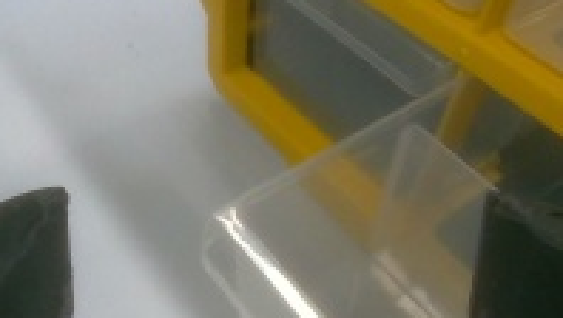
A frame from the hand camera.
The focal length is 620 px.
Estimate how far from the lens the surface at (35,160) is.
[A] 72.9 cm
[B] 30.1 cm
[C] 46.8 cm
B
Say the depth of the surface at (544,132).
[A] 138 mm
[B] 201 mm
B
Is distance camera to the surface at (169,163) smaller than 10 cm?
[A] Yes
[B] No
B
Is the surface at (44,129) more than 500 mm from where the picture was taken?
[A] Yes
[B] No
B
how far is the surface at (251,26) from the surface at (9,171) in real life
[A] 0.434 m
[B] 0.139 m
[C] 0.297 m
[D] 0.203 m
B
